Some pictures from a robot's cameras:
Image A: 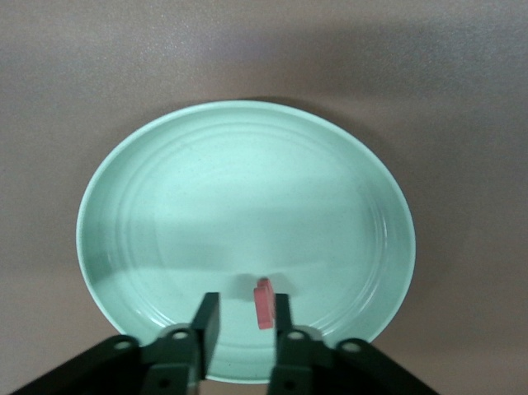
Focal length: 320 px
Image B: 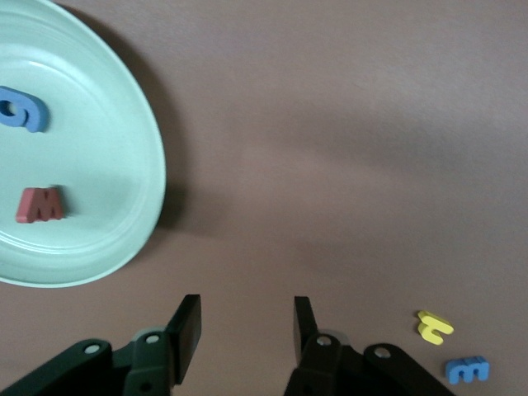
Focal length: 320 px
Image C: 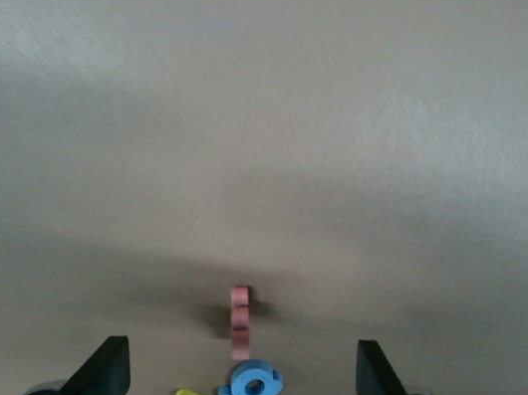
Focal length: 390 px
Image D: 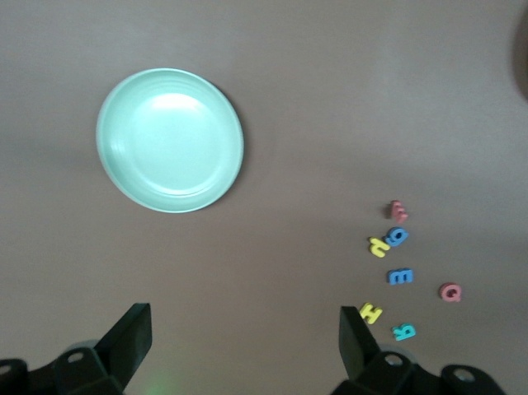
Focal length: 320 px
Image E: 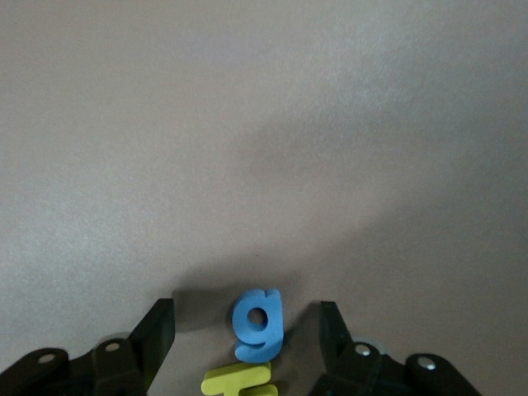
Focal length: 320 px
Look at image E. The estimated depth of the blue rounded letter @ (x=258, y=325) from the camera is fifteen centimetres.
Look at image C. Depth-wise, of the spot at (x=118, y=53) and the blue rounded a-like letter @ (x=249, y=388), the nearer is the spot at (x=118, y=53).
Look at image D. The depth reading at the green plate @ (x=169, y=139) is forty-six centimetres.
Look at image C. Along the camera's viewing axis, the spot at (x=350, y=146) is nineteen centimetres out.
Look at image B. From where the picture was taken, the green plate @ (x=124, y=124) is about twenty-two centimetres away.
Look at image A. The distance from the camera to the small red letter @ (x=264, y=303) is twenty centimetres.
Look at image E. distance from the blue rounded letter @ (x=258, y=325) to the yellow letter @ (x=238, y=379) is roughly three centimetres
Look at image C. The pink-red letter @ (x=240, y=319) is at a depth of eighteen centimetres.
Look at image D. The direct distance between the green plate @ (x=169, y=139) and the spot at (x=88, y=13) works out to nineteen centimetres.
